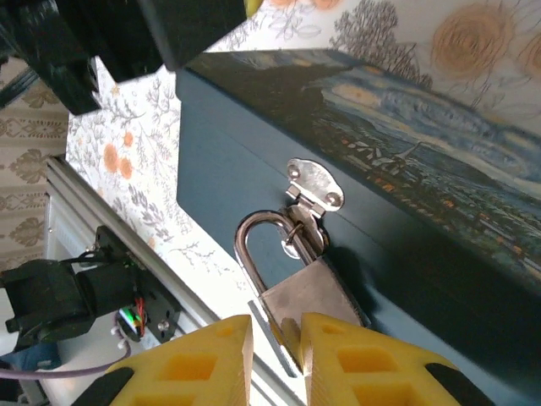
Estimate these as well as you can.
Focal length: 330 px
- wrist-cam gripper alignment to the box at <246, 152>: left: 0.4 inches / up: 1.5 inches
- left-right and up-down from the gripper axis to the small silvery hasp at <314, 184>: right: 0.5 inches / up: 1.3 inches
